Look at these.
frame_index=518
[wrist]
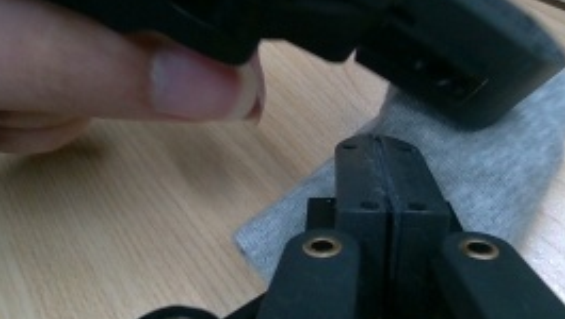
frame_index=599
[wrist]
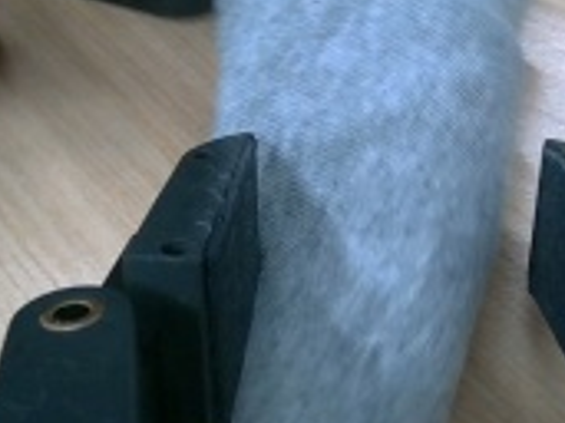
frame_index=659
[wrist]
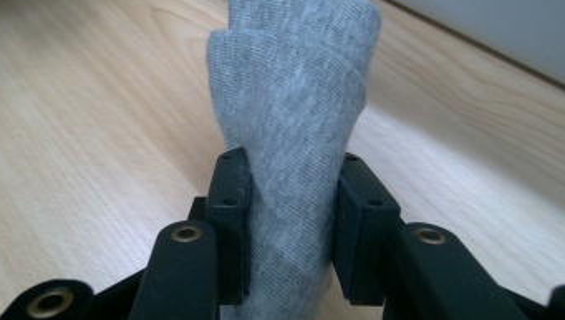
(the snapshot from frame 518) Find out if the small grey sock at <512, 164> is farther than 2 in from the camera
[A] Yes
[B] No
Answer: A
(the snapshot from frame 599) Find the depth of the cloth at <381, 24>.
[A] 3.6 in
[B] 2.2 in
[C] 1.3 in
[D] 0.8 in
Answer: A
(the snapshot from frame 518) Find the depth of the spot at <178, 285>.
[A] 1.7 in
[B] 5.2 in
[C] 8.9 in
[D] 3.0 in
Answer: B
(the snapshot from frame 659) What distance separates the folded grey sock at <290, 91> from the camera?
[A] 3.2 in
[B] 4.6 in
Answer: A
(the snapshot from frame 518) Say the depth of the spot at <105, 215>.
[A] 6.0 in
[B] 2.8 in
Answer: A
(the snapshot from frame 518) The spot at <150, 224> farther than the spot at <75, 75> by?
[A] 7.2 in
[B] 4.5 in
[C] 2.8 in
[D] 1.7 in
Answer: C
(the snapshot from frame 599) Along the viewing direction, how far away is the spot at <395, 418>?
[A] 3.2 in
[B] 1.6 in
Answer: A
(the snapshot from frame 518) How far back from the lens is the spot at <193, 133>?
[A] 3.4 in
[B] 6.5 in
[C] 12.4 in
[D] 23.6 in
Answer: B
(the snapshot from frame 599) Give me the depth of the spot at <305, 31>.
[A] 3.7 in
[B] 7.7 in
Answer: A
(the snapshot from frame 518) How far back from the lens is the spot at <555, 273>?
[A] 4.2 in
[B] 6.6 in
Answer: A
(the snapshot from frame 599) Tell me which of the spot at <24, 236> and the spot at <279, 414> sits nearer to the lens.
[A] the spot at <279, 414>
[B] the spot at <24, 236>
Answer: A
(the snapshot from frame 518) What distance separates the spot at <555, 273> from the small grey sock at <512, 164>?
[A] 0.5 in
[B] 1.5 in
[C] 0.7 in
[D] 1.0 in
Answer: B
